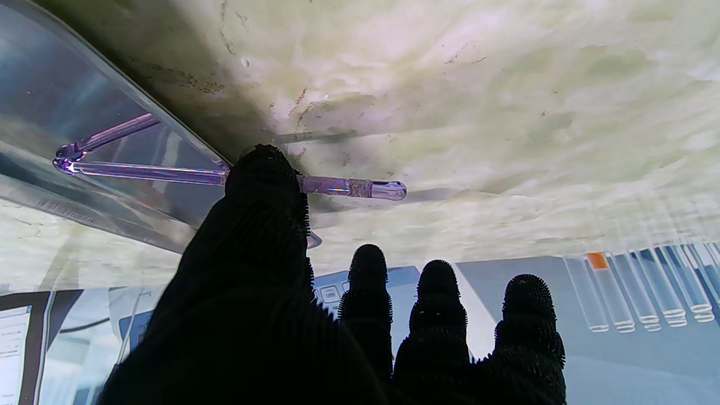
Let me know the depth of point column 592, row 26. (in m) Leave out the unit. 0.09
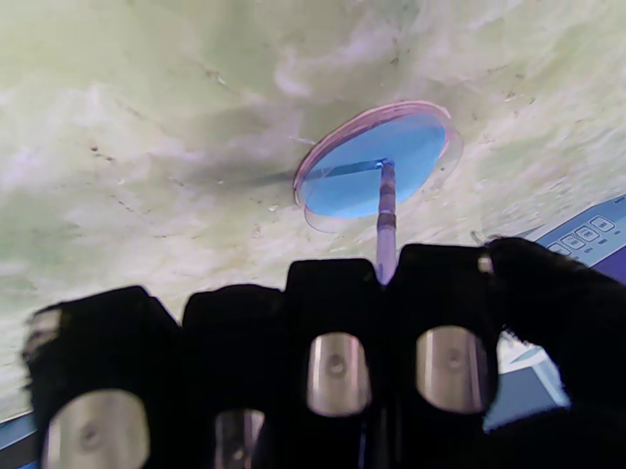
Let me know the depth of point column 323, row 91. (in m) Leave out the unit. 0.13
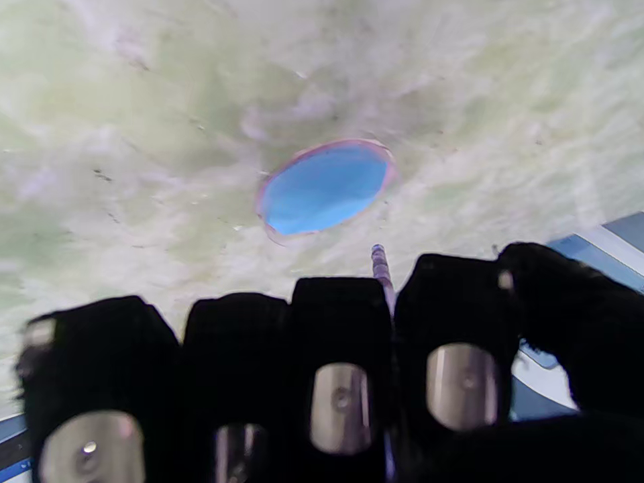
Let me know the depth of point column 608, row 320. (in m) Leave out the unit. 0.08
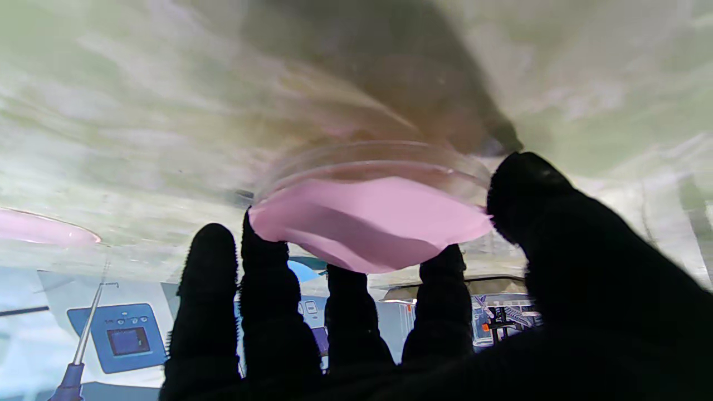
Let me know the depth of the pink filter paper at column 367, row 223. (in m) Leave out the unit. 0.10
